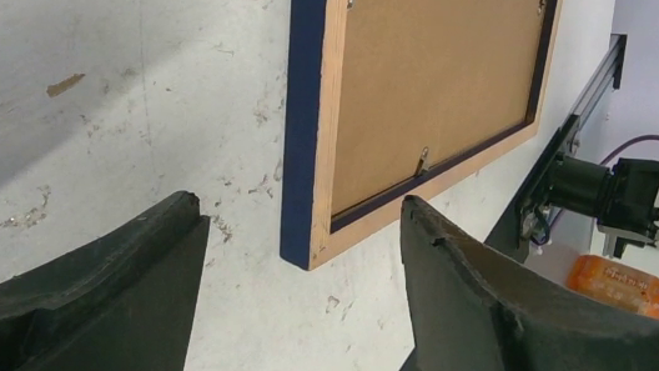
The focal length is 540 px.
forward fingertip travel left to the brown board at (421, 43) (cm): 16
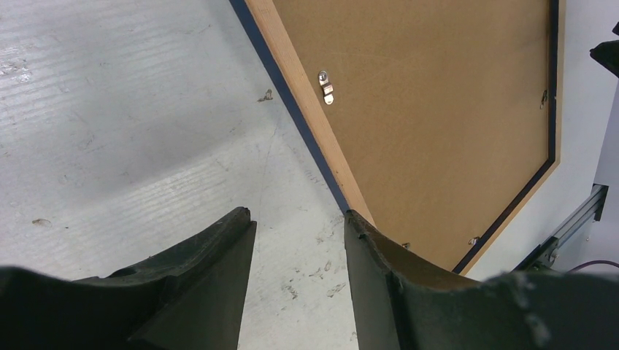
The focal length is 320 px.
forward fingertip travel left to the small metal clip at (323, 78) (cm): 10
